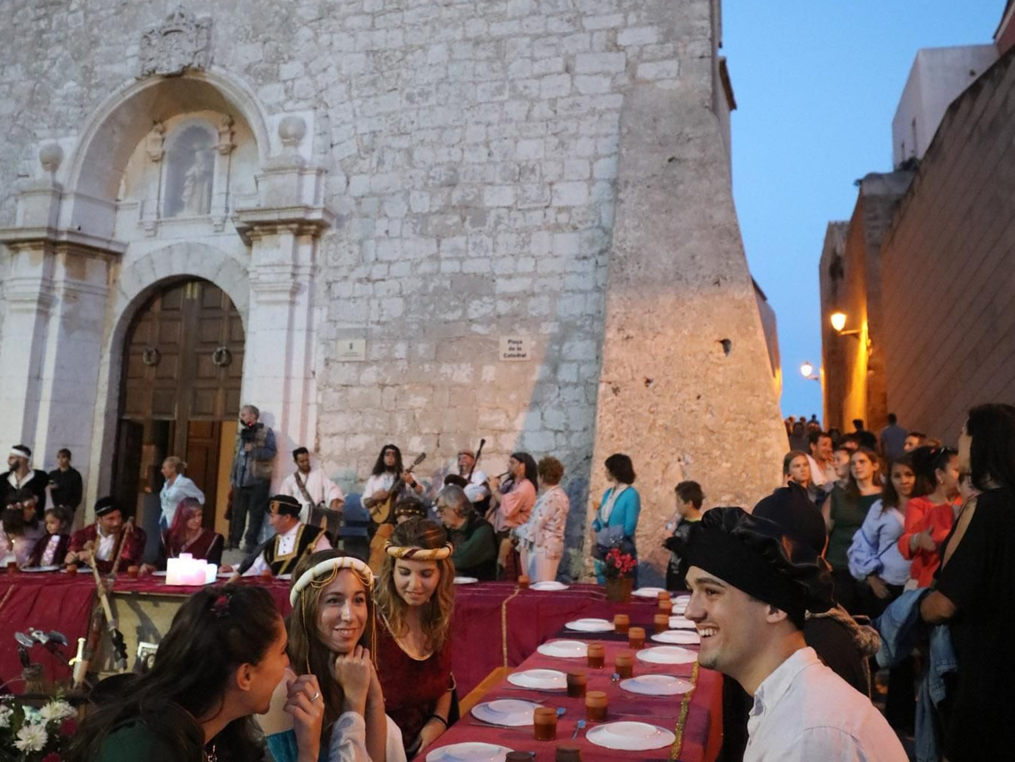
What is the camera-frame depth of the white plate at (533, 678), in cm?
326.8
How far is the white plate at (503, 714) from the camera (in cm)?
281.8
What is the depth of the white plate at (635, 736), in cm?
256.4
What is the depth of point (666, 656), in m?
3.56
